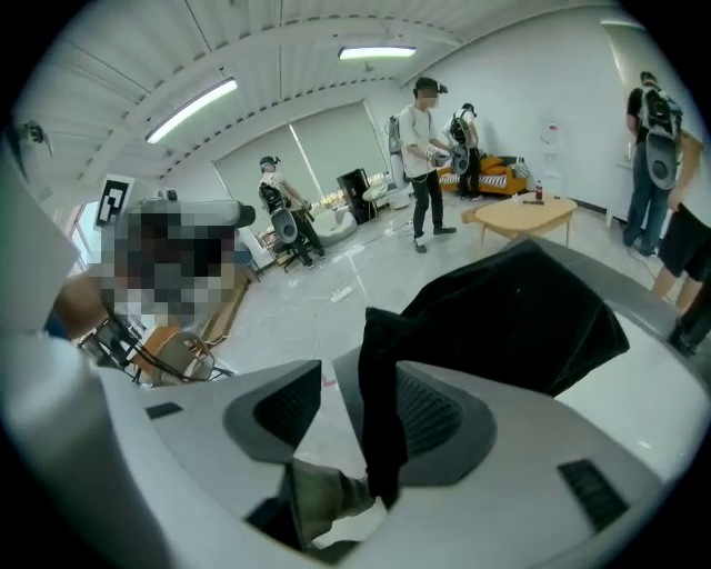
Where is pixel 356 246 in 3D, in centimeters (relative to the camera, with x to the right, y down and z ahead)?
(0.1, -53.5, 261.9)

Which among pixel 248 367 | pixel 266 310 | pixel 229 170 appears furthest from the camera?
pixel 229 170

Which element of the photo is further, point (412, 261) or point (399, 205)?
point (399, 205)

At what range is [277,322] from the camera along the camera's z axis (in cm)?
179.0

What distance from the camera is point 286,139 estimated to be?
270.1 centimetres

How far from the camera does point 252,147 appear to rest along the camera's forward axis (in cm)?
253.9

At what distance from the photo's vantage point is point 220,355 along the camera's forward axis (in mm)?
1682

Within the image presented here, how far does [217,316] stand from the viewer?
2.418 meters

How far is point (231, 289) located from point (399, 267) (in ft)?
11.023

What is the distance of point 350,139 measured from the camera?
3.073 m

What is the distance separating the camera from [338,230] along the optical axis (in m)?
3.158

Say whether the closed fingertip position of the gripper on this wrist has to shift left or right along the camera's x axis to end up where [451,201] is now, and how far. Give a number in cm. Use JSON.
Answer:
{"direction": "right", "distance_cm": 177.2}

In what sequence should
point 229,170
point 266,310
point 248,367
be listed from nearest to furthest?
point 248,367 < point 266,310 < point 229,170

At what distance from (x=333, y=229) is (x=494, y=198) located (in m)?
3.034

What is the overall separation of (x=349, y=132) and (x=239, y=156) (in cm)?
240.0

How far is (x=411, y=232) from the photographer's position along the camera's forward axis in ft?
7.465

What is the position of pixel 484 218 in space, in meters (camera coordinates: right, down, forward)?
(0.934, -0.445, 0.992)

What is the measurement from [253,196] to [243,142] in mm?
1148

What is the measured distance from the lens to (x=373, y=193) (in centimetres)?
284.7

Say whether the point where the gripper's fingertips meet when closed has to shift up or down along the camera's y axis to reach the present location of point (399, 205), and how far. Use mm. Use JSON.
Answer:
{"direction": "up", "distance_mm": 1643}

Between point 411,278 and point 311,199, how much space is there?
3025 mm

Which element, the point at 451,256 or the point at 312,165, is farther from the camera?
the point at 312,165

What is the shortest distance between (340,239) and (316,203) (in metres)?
1.178

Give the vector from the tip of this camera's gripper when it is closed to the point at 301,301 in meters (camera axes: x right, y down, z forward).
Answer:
(-0.648, 0.213, 1.836)

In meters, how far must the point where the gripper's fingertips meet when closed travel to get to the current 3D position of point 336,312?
1.487

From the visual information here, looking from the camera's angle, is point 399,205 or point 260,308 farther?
point 399,205

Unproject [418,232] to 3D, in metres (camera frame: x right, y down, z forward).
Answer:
(0.722, -0.544, 1.829)
